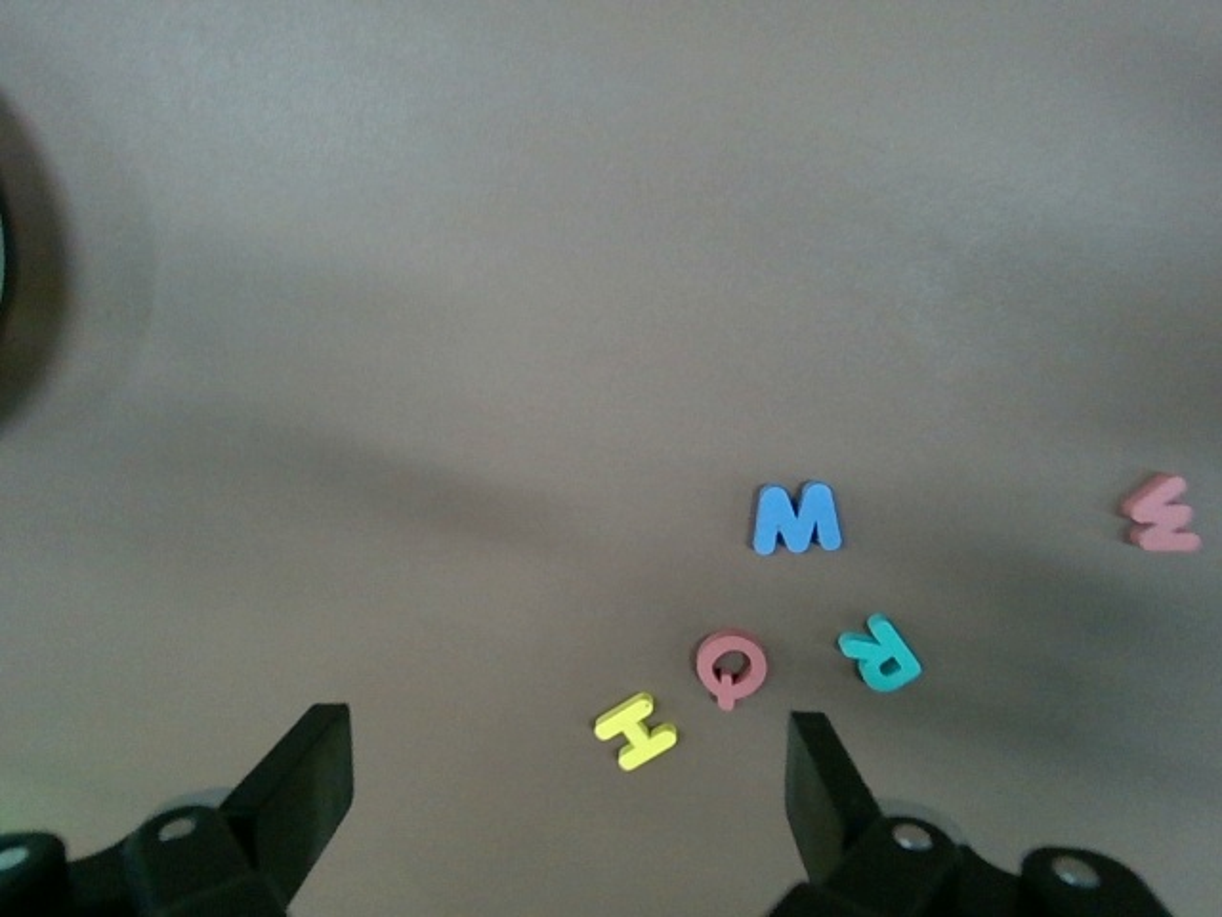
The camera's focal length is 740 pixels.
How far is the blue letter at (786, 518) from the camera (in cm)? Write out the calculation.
True size ≈ 3.6 cm
Edges: (754, 521), (834, 514)
Size in pixels = √((834 − 754)² + (521 − 514)²) = 80 px
Distance from the camera = focal length × true size / size in pixels = 740 × 3.6 / 80 = 33.3 cm
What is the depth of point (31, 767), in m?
0.383
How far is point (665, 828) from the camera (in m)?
0.376
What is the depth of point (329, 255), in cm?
32.0
